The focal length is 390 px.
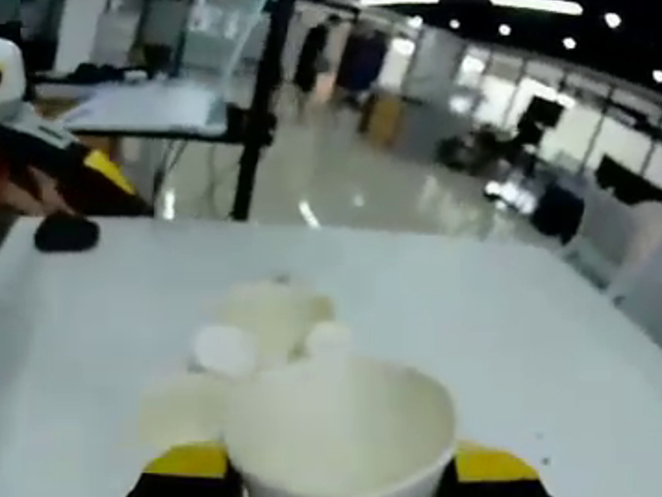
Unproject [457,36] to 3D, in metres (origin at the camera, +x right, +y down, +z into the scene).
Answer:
(1.752, -3.021, 4.760)

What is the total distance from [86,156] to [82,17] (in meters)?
6.27

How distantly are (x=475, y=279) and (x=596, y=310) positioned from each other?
33.8 cm

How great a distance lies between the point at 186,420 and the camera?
20.9 cm

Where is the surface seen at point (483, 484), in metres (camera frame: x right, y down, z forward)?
(0.037, 0.057, 0.077)

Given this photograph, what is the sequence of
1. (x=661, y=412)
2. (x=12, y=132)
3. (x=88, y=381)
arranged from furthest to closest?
(x=661, y=412) > (x=88, y=381) > (x=12, y=132)

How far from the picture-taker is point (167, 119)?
1.721 feet

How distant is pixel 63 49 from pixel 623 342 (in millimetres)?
6591

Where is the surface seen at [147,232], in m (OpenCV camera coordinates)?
(-0.263, -0.025, 0.520)

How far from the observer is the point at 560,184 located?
3914mm

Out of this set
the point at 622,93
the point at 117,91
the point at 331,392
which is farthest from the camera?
the point at 622,93

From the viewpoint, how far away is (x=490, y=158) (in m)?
4.99

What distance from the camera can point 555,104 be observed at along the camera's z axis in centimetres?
375.3

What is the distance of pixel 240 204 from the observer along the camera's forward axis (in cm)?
74.3

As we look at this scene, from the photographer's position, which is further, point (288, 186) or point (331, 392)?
point (288, 186)

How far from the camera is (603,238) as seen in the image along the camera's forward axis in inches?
64.48

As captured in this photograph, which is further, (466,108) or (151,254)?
(466,108)

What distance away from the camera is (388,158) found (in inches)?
191.58

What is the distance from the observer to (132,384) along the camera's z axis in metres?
0.30

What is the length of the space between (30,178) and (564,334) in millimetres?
760

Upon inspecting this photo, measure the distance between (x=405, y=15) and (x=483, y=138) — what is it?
2.14 metres

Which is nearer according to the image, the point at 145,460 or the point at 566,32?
the point at 145,460

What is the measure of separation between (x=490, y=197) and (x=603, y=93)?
2.23 meters
